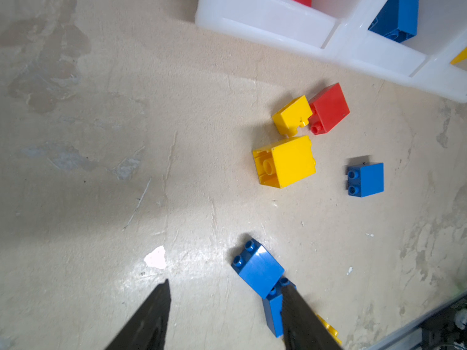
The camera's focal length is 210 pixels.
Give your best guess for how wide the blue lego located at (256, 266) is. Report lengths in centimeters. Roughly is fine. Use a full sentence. The width across the blue lego located at (256, 266) works out to 4 cm.
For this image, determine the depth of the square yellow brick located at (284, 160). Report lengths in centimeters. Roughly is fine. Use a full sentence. The camera depth at the square yellow brick located at (284, 160) is 17 cm.
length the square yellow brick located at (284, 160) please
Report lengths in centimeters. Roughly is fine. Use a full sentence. The longest measurement of the square yellow brick located at (284, 160) is around 5 cm.
